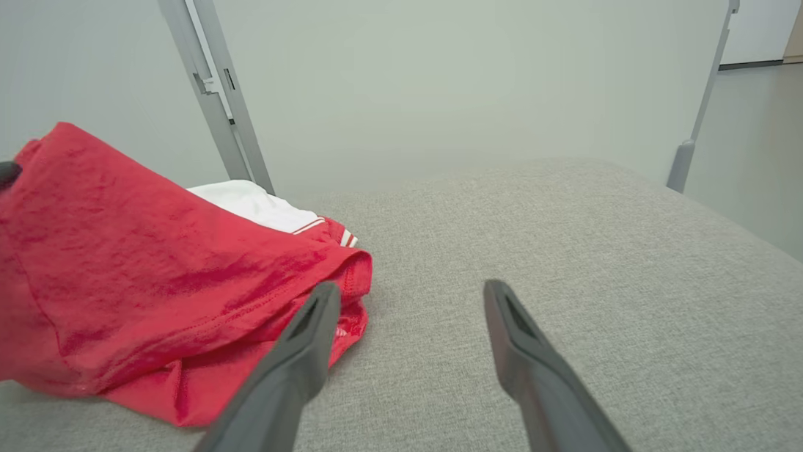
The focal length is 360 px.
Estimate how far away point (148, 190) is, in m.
0.222
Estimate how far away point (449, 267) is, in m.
0.290
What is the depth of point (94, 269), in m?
0.211
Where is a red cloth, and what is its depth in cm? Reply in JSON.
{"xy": [145, 290], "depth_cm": 22.1}
